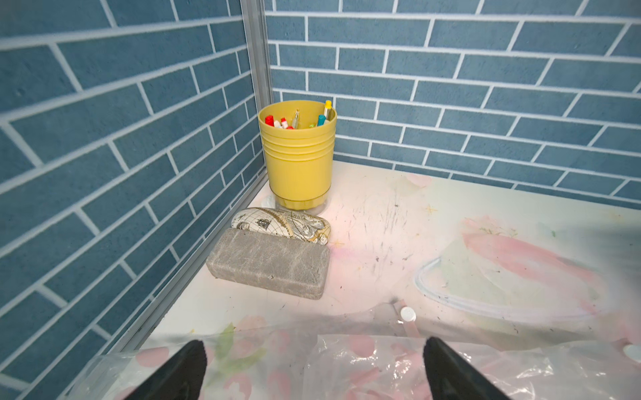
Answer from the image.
<question>Looking at this photo, what's the depth of the patterned case?
(A) 0.71 m (B) 1.49 m (C) 0.34 m</question>
<answer>C</answer>
<question>How long is the patterned case?
(A) 0.24 m (B) 0.15 m</question>
<answer>B</answer>
<question>Tell me how far it is between the patterned case at (x=281, y=225) and the grey block at (x=271, y=267).
(A) 0.21 m (B) 0.12 m (C) 0.07 m</question>
<answer>C</answer>
<question>what is distance of the grey block to the camera
(A) 0.18 m (B) 0.11 m (C) 0.29 m (D) 0.46 m</question>
<answer>C</answer>
